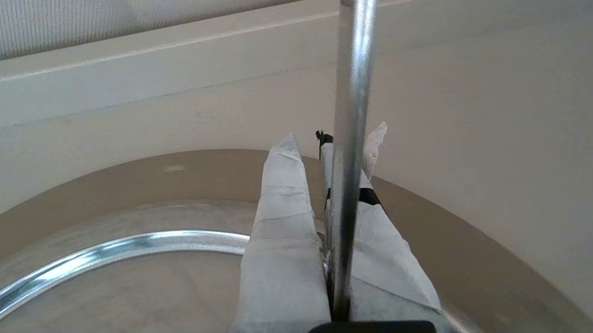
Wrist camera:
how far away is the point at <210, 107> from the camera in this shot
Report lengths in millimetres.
about 172 millimetres
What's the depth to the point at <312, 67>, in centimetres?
about 18.0 centimetres
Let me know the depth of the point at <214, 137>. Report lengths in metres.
about 0.163 metres
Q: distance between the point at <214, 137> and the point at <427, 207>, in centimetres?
about 9.5 centimetres
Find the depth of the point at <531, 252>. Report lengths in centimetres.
about 13.6 centimetres
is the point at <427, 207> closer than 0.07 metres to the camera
no
